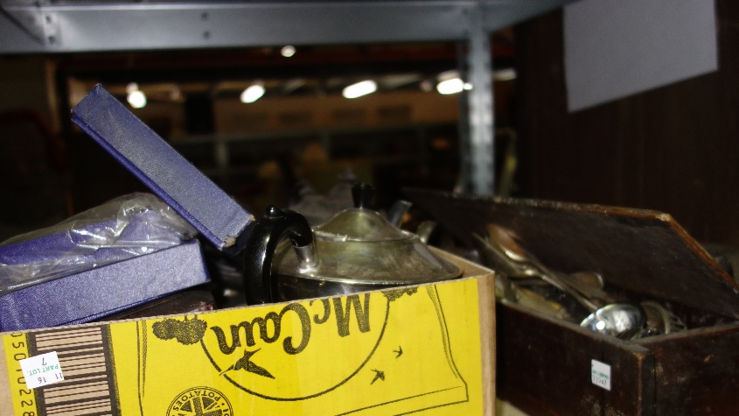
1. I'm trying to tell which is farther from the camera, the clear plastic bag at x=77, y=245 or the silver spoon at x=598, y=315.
silver spoon
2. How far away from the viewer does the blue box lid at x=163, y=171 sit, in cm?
63.3
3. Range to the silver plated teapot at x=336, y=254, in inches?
27.3
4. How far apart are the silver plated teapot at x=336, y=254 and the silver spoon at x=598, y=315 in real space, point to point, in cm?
27.6
